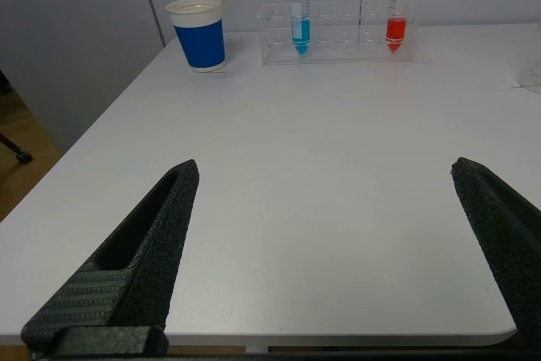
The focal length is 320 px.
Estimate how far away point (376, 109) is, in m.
0.41
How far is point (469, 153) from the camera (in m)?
0.34
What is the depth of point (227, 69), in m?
0.52
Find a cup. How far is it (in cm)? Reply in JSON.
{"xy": [199, 33], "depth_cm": 46.7}
